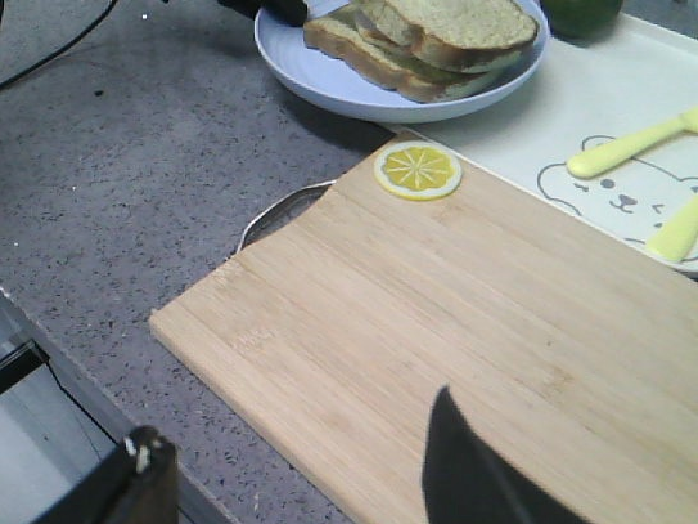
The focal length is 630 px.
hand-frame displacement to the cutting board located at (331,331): Right 2 centimetres; down 7 centimetres; forward 22 centimetres
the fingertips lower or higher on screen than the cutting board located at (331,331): Lower
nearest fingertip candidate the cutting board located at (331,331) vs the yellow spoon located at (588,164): The cutting board
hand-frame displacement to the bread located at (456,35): Right 11 centimetres; up 8 centimetres; forward 38 centimetres
